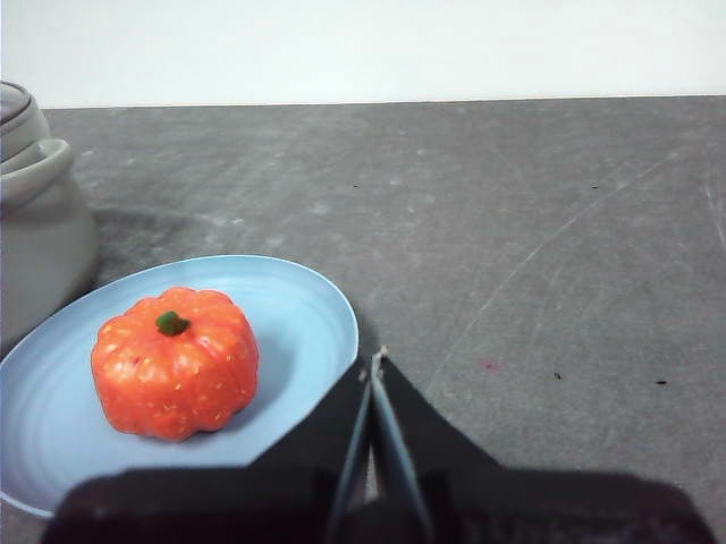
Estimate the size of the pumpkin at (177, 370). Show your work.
Real span: about 7.4 cm
Opposite edges: (153, 297), (197, 430)
Apparent span = sqrt((197 - 153)^2 + (430 - 297)^2) = 140 px
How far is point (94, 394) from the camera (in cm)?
29.3
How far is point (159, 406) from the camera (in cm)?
23.4
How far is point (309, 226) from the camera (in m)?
0.447
